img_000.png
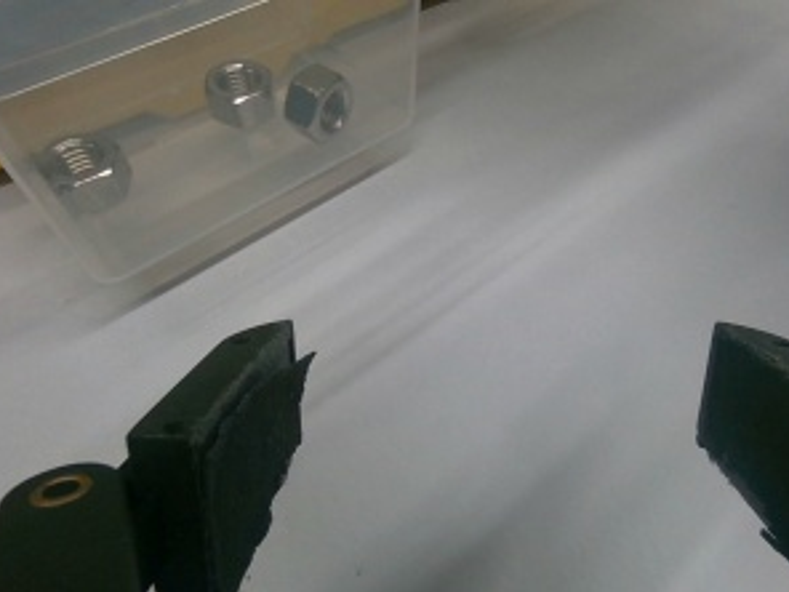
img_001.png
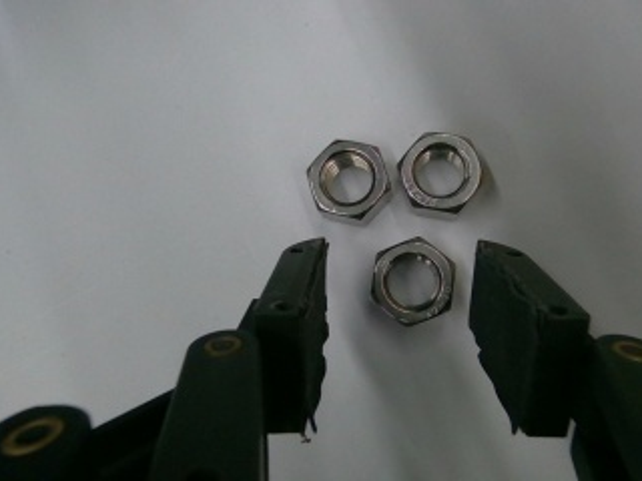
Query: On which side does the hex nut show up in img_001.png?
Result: right
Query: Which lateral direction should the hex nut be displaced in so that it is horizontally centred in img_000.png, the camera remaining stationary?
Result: right
